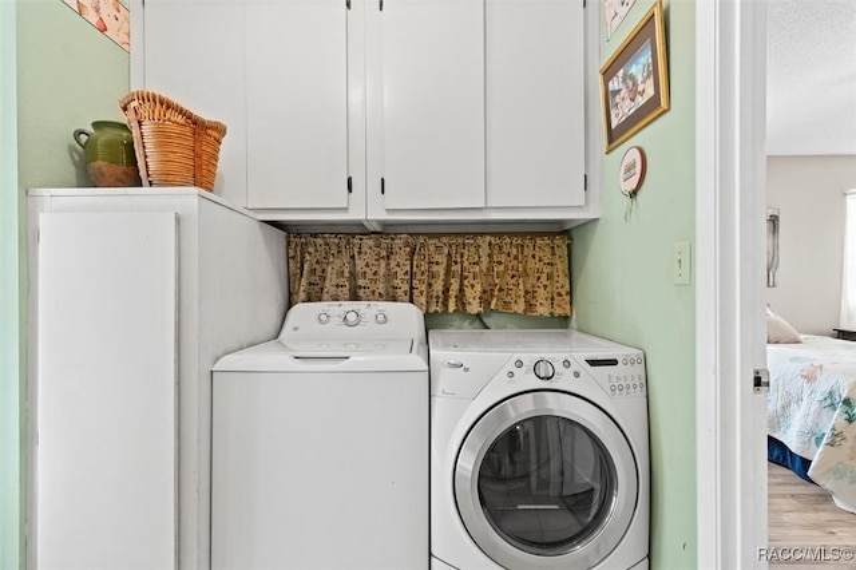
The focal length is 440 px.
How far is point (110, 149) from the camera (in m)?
1.368
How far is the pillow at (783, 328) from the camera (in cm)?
331.6
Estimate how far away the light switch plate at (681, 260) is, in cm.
115.3
